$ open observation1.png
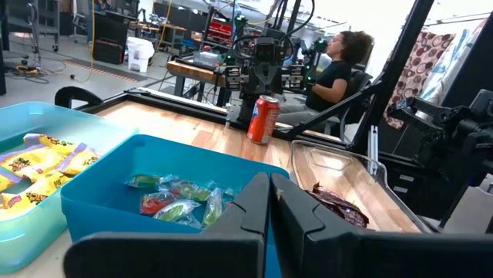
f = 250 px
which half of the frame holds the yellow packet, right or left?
Left.
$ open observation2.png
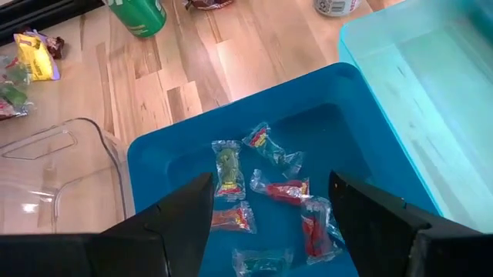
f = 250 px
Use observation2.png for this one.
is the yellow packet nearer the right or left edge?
Left.
